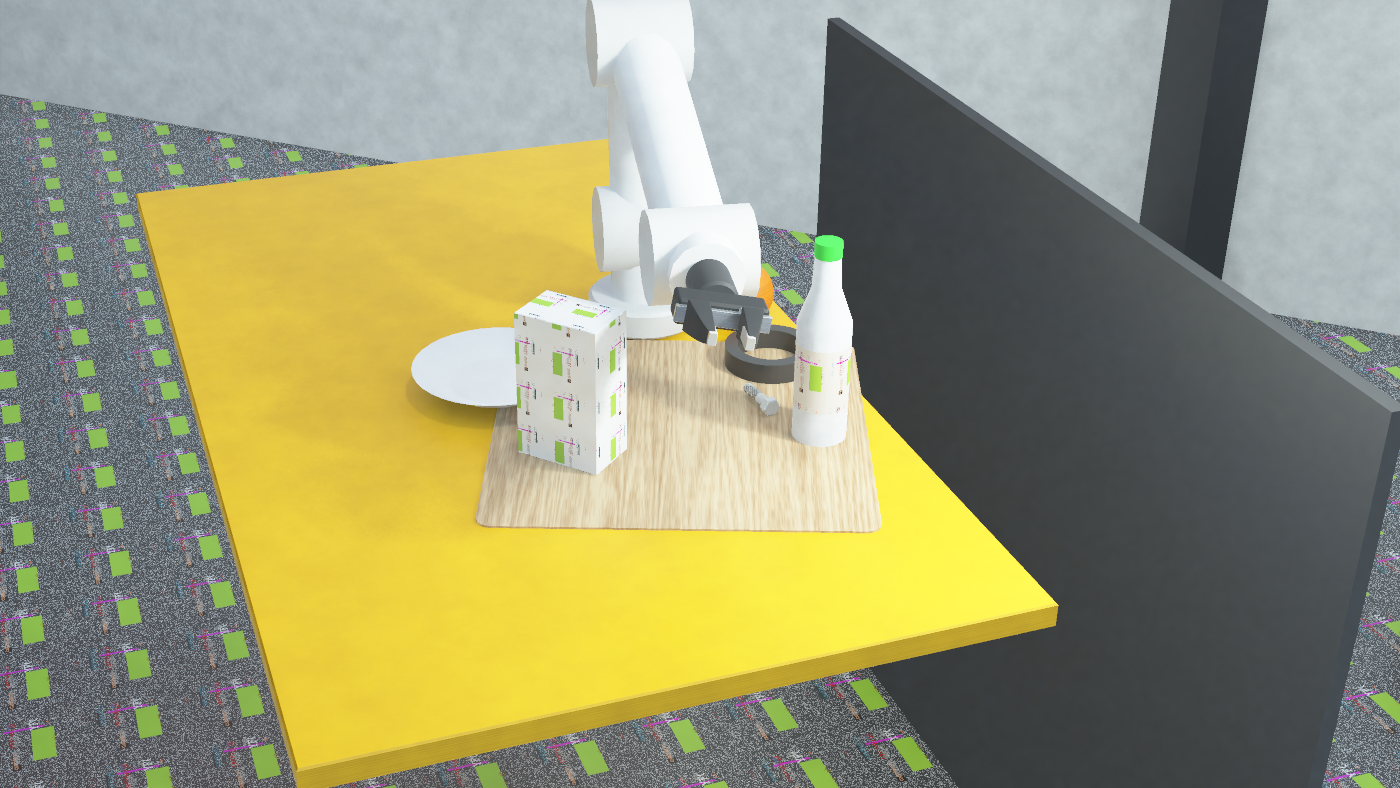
Operator: How far off is the bolt at 764,401 from the box at 571,381?
A) 154 cm
B) 26 cm
C) 47 cm
D) 85 cm
Robot: B) 26 cm
Operator: Is the point at 549,10 located more distant from the camera compared to the bottle at 823,352?
A) No
B) Yes
Robot: B) Yes
Operator: Between the point at 464,342 and the bottle at 823,352, what's the distance?
A) 47 cm
B) 26 cm
Robot: A) 47 cm
Operator: What depth would a depth sensor at the camera report for the box at 571,381?
A) 116 cm
B) 314 cm
C) 190 cm
Robot: C) 190 cm
Operator: The bolt at 764,401 — depth?
A) 385 cm
B) 110 cm
C) 206 cm
Robot: C) 206 cm
Operator: Distance of the point at 490,369 from the lens?
A) 47 cm
B) 100 cm
C) 214 cm
D) 459 cm
Robot: C) 214 cm
Operator: How far back from the lens is the point at 464,342?
A) 314 cm
B) 217 cm
Robot: B) 217 cm
Operator: Please compare the point at 1151,534 and the point at 535,380 and say which is nearer to the camera.
A) the point at 535,380
B) the point at 1151,534
Robot: A) the point at 535,380
